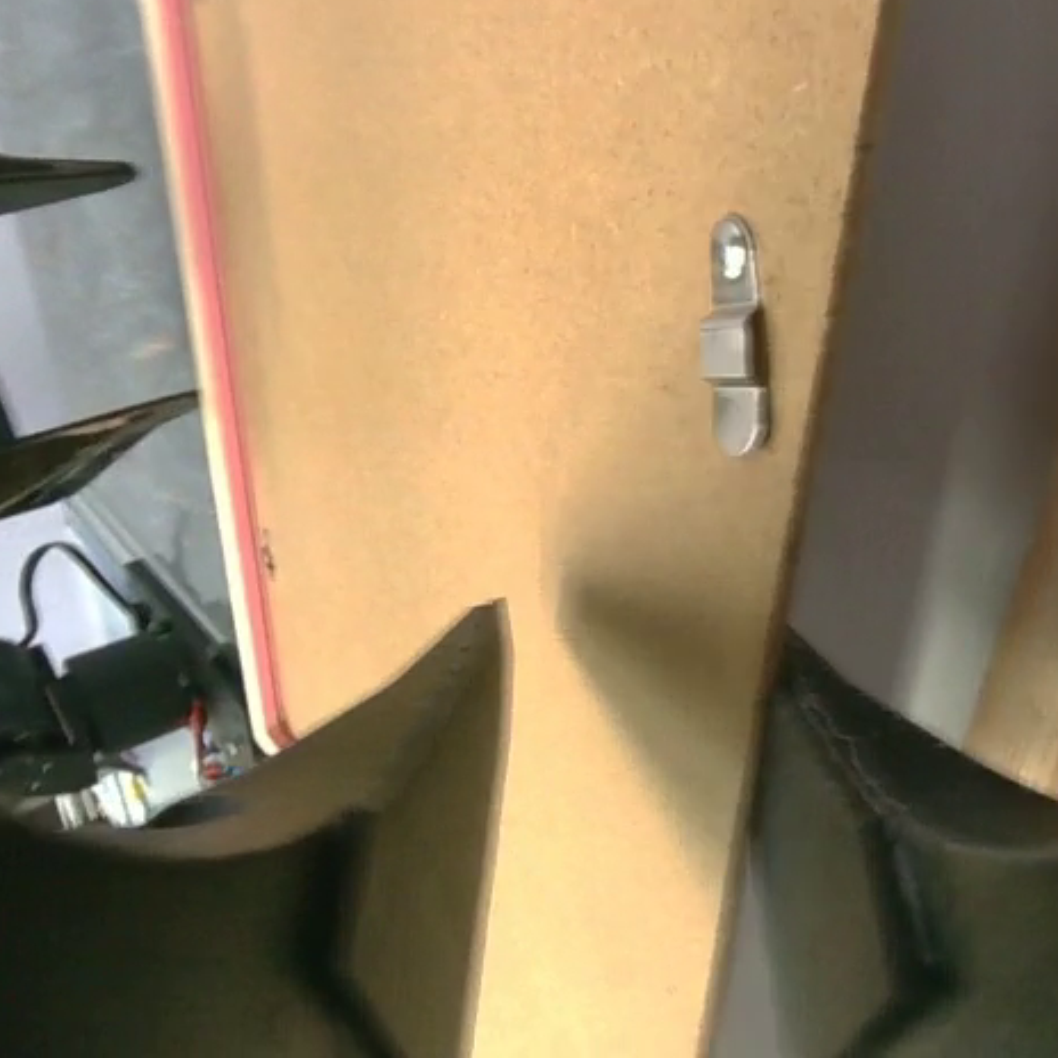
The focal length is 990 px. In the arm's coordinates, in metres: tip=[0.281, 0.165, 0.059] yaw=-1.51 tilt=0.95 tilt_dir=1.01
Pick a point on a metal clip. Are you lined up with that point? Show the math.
Metal clip: at (733, 350)
Spot straight below the gripper: (620, 624)
Offset right in the picture ≈ 0.031 m
Offset up in the picture ≈ 0.049 m
Picture right, in the arm's axes = (cos(yaw), sin(yaw)) = (cos(-1.51), sin(-1.51)) = (0.061, -0.998)
Picture up, in the arm's axes = (-sin(yaw), cos(yaw)) = (0.998, 0.061)
Move = offset right * picture right + offset up * picture up = 0.031 * (0.061, -0.998) + 0.049 * (0.998, 0.061) = (0.051, -0.028) m
New position = tip + move = (0.281, 0.165) + (0.051, -0.028) = (0.332, 0.137) m
Length of the move = sqrt(0.051^2 + (-0.028)^2) = 0.058 m
Lined up (within 0.02 m)? 0.058 >= 0.02, so no
